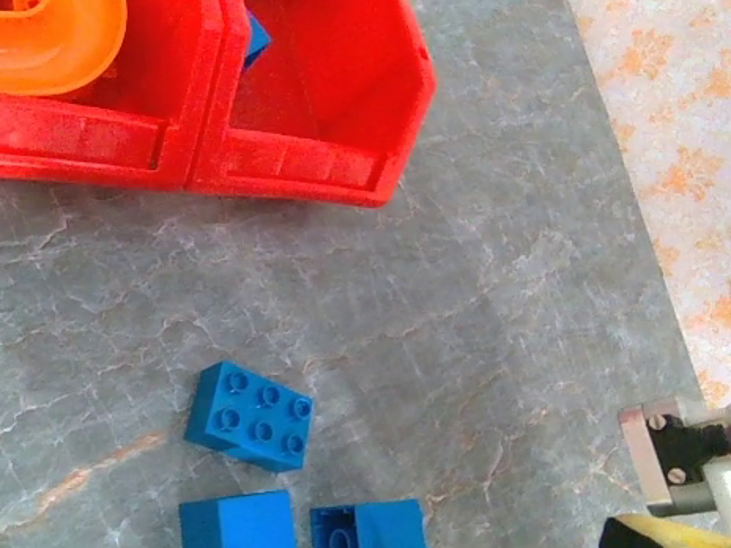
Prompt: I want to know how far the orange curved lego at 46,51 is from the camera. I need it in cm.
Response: It's roughly 23.2 cm from the lens.

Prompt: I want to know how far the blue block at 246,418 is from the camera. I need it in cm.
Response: It's roughly 25.3 cm from the lens.

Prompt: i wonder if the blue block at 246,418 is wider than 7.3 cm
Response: no

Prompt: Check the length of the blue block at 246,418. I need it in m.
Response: Probably 0.050 m.

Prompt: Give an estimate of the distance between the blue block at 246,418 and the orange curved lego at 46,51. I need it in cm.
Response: 16.1 cm or so.

